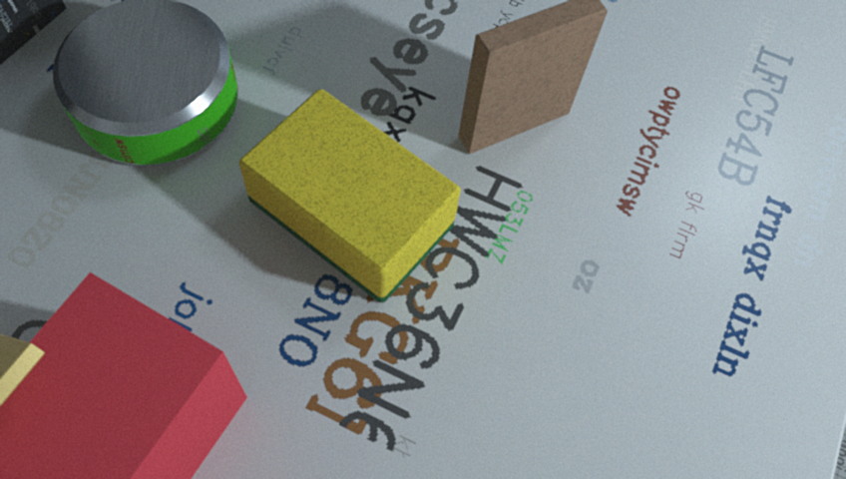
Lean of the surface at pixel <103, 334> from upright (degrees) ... 90°
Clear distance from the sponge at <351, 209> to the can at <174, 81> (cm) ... 3 centimeters
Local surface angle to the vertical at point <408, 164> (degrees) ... 90°
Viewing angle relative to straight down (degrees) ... 27°
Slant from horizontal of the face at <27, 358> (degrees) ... 40°
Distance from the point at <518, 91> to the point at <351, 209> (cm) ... 10 centimeters
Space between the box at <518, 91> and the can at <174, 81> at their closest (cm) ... 12 centimeters
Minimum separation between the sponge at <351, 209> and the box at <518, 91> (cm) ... 4 centimeters
